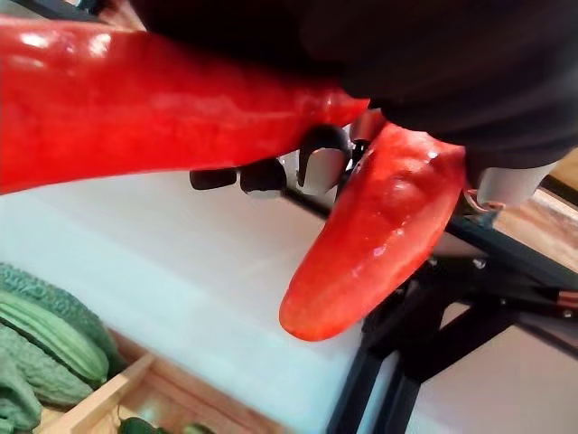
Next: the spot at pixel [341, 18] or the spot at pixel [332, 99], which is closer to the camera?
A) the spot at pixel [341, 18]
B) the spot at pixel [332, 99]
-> A
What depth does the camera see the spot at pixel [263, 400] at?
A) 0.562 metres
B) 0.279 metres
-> A
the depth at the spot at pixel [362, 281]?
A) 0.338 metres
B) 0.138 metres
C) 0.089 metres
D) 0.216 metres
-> C
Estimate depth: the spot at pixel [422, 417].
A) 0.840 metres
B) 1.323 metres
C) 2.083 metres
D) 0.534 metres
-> D
